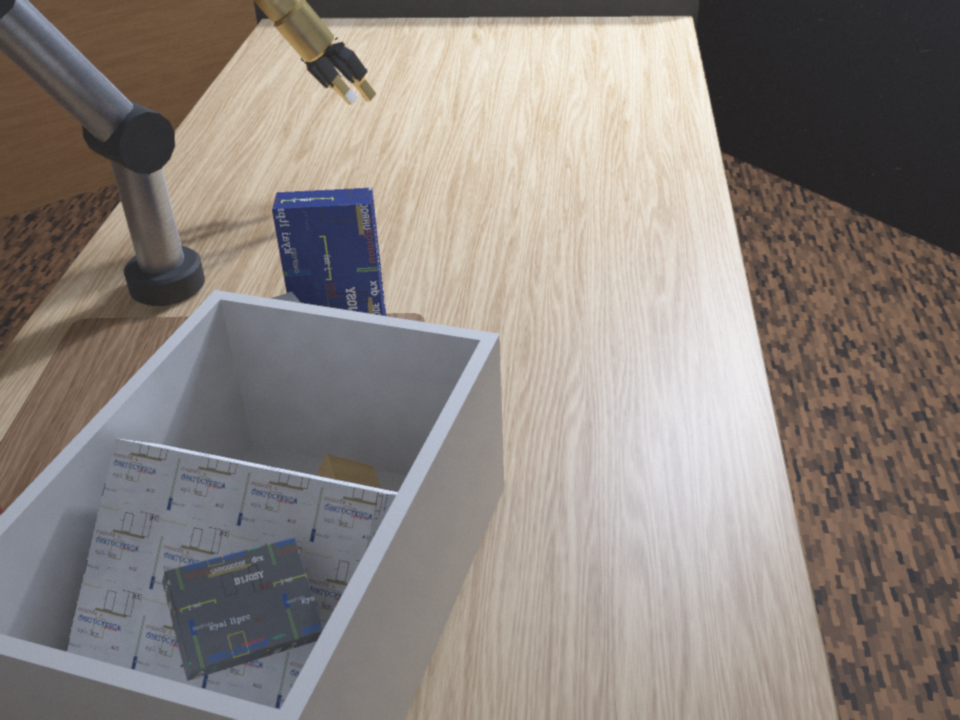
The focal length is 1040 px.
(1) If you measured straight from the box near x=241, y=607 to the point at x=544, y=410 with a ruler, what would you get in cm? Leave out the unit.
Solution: 44.0
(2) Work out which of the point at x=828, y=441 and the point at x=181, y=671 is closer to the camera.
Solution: point at x=181, y=671
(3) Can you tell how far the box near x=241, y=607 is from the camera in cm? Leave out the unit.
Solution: 65.6
